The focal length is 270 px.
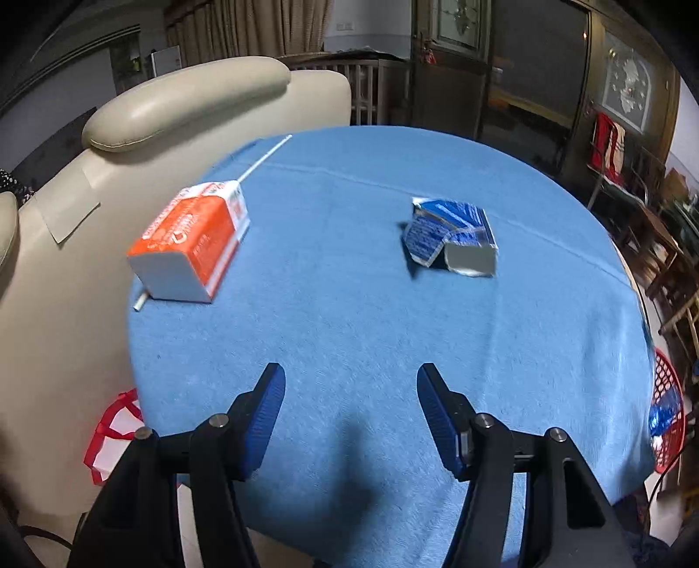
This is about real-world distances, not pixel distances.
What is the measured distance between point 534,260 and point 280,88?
74.8 centimetres

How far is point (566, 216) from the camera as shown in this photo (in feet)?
1.31

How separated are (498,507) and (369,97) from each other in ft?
7.79

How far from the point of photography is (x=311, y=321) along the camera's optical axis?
253 mm

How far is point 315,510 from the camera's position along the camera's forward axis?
14.9 centimetres

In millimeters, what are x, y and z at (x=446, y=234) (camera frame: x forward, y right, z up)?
(273, 106, 72)

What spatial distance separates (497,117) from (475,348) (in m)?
2.96

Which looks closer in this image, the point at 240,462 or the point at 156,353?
the point at 240,462

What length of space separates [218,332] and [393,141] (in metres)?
0.61

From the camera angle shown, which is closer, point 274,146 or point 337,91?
point 274,146

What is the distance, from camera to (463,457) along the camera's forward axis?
65 millimetres

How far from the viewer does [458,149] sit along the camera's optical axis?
587mm

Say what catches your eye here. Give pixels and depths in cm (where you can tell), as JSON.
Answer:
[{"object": "beige sofa", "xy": [109, 184]}, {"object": "crushed blue carton", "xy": [452, 236], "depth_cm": 27.0}, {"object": "white straw", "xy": [264, 156], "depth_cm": 53.0}, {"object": "blue tablecloth", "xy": [349, 315], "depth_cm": 25.8}]

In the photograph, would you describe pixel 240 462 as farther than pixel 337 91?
No

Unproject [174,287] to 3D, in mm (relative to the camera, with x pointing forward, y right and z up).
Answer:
(254, -195, 15)

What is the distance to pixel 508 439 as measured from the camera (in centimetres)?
6.4

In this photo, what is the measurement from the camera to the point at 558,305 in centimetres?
26.1

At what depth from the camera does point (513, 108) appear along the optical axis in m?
1.80
